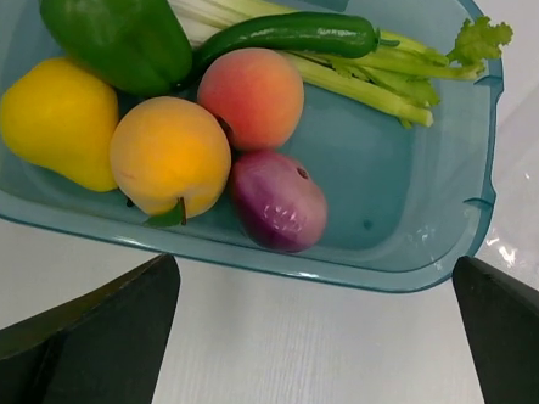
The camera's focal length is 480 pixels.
longest side of the purple onion	7.7 cm
straight-line distance the purple onion at (281, 201) to the yellow pear at (60, 119)	14.6 cm
the orange fruit measured width	7.5 cm
the orange fruit range from camera	28.9 cm
the purple onion aperture needed	5.5 cm
more distant: the green pepper or the dark green chilli	the dark green chilli
